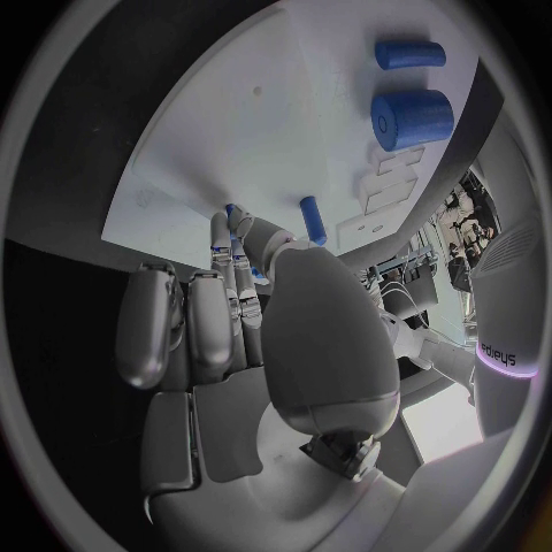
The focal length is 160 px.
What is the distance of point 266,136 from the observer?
0.278ft

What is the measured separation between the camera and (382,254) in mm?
509

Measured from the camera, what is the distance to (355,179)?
0.141 meters

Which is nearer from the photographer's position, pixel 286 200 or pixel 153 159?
pixel 153 159

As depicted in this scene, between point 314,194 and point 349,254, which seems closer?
point 314,194

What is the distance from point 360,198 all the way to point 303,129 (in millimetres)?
116

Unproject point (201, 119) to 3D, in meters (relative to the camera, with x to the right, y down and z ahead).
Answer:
(-0.038, -0.069, 0.062)

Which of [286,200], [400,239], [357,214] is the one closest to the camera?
[286,200]

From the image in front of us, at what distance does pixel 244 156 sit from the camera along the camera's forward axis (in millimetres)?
92

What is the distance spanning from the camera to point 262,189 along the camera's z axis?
0.408ft

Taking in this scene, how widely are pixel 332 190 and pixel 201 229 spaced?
0.501ft

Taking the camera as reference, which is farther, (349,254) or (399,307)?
(399,307)

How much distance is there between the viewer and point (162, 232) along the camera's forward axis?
146 mm

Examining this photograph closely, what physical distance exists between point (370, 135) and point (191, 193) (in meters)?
0.150

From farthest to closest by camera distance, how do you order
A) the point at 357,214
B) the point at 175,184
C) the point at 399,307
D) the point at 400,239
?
the point at 399,307 > the point at 400,239 > the point at 357,214 > the point at 175,184

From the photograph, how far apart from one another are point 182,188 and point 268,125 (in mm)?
69

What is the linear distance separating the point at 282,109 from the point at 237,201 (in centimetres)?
7.2

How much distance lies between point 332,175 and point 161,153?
0.143 m

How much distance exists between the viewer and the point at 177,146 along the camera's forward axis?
69 millimetres

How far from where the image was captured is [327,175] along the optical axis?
128 mm

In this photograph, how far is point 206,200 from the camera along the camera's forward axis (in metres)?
0.113

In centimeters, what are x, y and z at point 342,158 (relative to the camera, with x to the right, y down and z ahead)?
(6.2, -8.3, 11.3)

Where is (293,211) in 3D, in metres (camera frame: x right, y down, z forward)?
(0.025, -0.058, 0.166)
